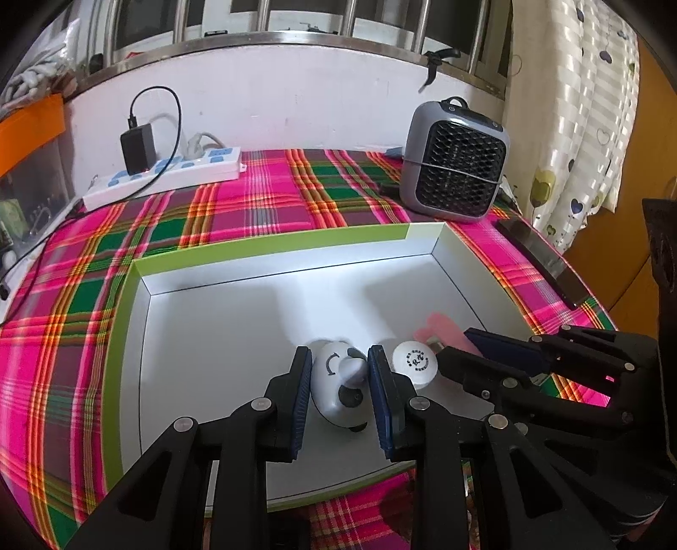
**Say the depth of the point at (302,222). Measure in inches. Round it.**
~10 inches

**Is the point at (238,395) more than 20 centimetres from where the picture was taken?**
no

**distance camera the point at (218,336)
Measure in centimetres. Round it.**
~15 centimetres

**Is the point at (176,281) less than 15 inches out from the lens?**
yes

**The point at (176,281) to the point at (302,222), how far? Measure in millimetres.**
~130 millimetres

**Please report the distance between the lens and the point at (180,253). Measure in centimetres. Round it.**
~14 centimetres

